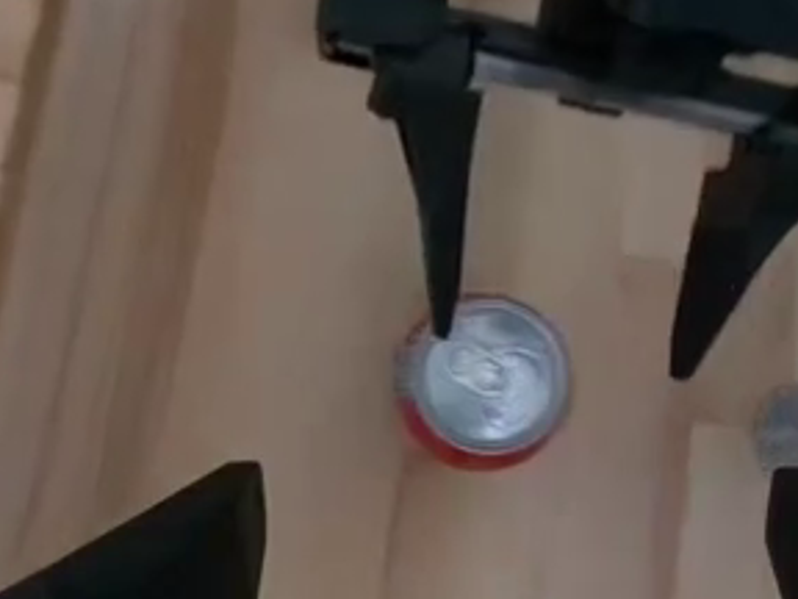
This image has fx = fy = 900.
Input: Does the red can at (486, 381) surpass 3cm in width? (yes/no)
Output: Yes
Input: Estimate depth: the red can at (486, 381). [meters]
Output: 0.310m
